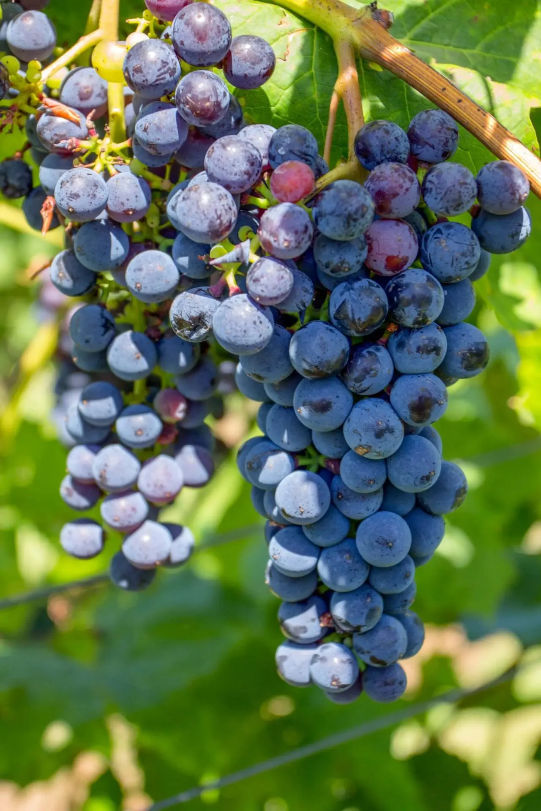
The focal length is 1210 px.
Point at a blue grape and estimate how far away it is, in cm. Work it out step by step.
Pixel: (373, 429)
Edge pixels: (359, 401), (388, 456)
Apparent span = sqrt((388 - 359)**2 + (456 - 401)**2) = 62 px
True span ~ 1.5 cm
Distance = focal length * true span / apparent span = 1210 * 1.5 / 62 = 29.3 cm
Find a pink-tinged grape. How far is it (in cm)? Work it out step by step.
Pixel: (393, 190)
Edge pixels: (380, 164), (406, 216)
Apparent span = sqrt((406 - 380)**2 + (216 - 164)**2) = 58 px
True span ~ 1.3 cm
Distance = focal length * true span / apparent span = 1210 * 1.3 / 58 = 27.1 cm
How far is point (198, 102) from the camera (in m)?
0.283
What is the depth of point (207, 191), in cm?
27.7
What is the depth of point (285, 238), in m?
0.272
